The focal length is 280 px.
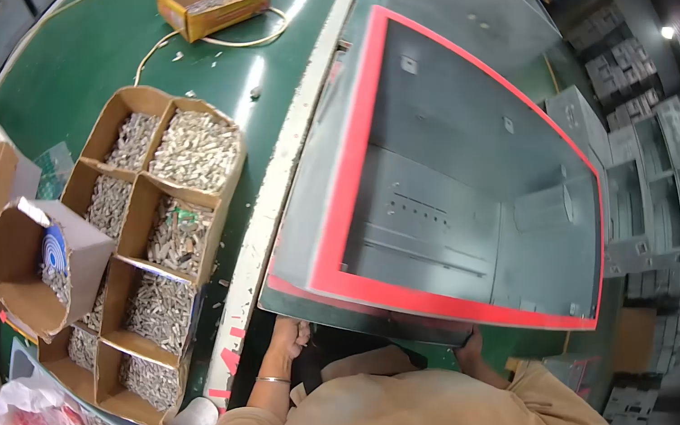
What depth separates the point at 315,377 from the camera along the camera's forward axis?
0.405 metres

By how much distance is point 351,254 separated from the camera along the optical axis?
0.513 m

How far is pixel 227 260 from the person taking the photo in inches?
17.35

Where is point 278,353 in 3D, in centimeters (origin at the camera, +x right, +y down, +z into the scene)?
(-9.9, 23.8, 42.0)

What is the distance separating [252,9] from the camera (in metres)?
0.498

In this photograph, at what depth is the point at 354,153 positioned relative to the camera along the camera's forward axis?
201mm

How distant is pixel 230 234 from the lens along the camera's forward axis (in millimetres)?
454

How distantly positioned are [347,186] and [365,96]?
0.082 m

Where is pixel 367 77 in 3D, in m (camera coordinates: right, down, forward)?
(0.026, -0.117, 0.222)

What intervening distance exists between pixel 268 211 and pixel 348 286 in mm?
315

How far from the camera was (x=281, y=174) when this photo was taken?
0.484 meters

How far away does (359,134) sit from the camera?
206mm

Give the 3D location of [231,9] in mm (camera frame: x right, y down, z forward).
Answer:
(-218, -443, 451)

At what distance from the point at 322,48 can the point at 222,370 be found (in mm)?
690

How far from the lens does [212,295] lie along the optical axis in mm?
425

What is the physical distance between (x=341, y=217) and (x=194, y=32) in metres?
0.560

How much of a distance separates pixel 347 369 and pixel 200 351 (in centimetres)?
25.3
